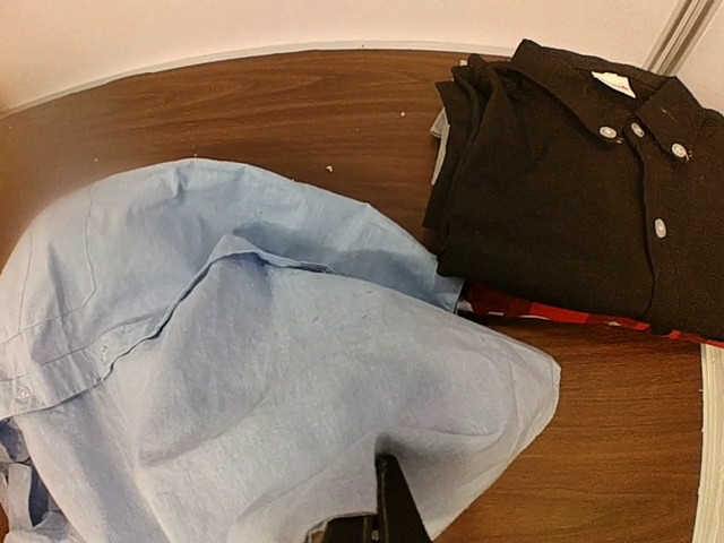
Question: Estimate the camera's range to the folded black shirt at pixel [566, 170]. Report lengths in cm. Just the number.
Answer: 21.2

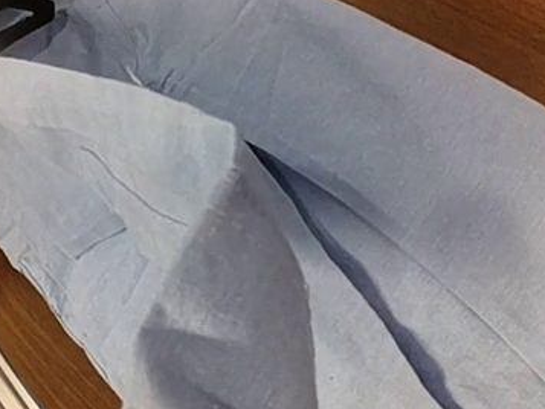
Question: Estimate the camera's range to point [455, 283]. Report lengths in cm. Just the number.
Answer: 21.5

